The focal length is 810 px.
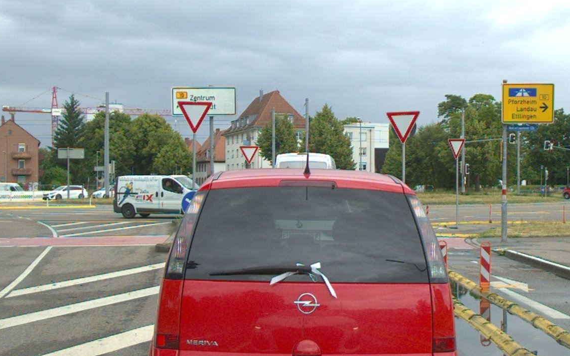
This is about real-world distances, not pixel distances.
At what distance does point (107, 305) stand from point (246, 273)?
7197 millimetres

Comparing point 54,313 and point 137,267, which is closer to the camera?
point 54,313

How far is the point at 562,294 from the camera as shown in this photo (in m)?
12.1

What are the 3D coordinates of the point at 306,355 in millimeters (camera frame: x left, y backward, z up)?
(-103, -3822, -802)

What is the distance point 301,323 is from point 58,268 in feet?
42.4

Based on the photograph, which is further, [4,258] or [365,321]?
[4,258]

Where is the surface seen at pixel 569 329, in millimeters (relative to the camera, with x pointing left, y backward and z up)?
(-3027, -8514, -1539)

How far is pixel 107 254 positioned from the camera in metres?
18.9

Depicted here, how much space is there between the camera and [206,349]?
3922 millimetres

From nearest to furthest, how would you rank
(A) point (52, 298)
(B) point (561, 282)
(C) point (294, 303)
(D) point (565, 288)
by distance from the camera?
(C) point (294, 303) → (A) point (52, 298) → (D) point (565, 288) → (B) point (561, 282)

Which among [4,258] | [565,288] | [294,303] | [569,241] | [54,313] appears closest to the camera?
[294,303]

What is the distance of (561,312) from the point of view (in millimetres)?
10264

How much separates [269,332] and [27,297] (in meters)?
8.78

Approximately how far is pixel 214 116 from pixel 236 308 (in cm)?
1953

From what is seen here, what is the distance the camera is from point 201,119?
1906cm

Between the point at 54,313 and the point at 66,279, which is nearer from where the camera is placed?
the point at 54,313

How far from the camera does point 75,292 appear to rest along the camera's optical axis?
12.2 metres

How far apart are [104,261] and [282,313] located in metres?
13.8

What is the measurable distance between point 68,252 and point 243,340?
16880mm

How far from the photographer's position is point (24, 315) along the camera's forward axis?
1009 centimetres

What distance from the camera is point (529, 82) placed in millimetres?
23192

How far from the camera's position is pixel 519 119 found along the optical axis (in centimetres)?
2319

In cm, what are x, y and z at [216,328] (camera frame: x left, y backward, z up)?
(33, -392, -69)
